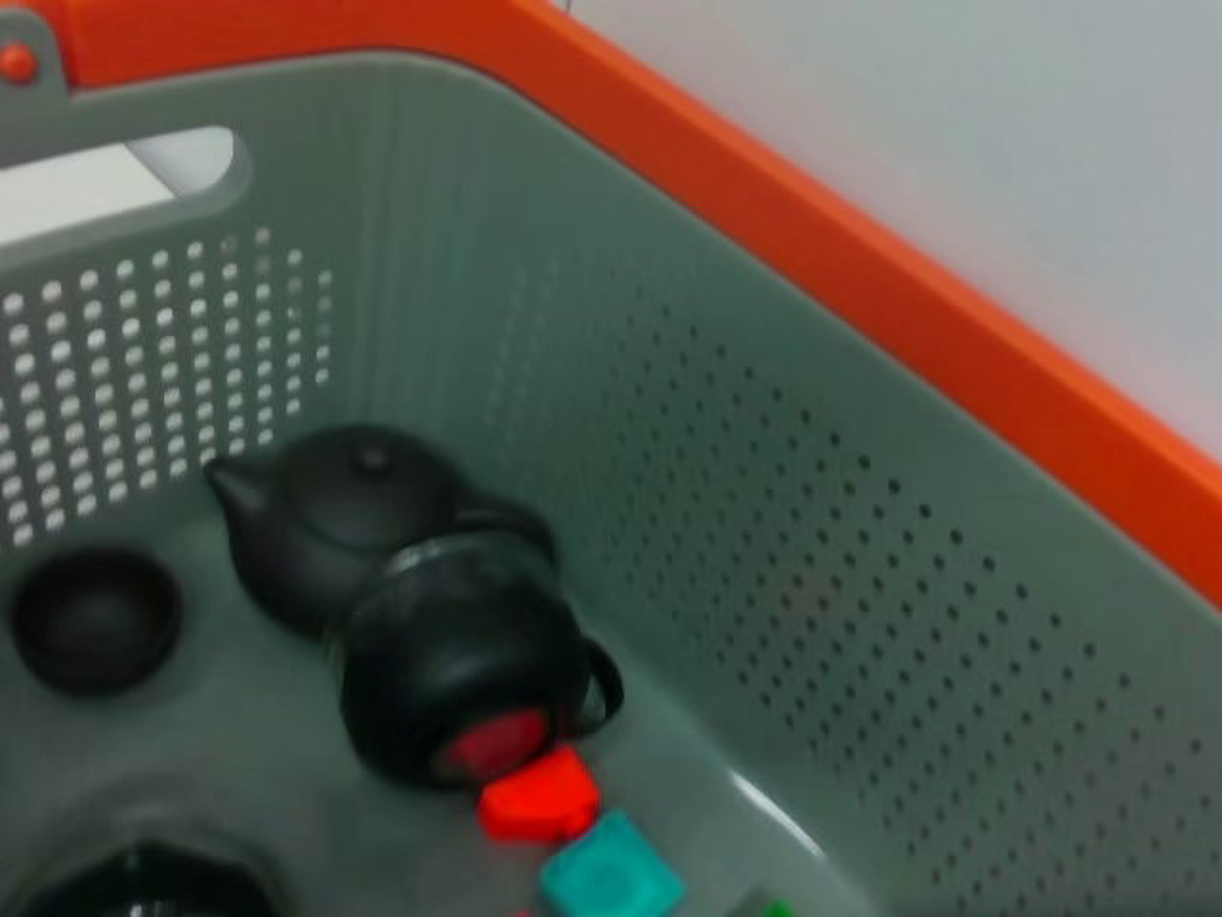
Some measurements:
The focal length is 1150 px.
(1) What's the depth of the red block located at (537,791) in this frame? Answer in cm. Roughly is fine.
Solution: Depth: 36 cm.
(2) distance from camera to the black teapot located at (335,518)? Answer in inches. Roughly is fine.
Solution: I'd estimate 14 in.
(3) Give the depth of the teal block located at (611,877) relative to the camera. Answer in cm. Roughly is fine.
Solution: Looks like 35 cm.
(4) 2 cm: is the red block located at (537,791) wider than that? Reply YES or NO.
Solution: YES
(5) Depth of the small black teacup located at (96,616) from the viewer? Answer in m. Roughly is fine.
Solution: Roughly 0.36 m.
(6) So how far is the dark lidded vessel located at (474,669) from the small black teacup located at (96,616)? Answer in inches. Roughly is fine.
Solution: Roughly 5 in.
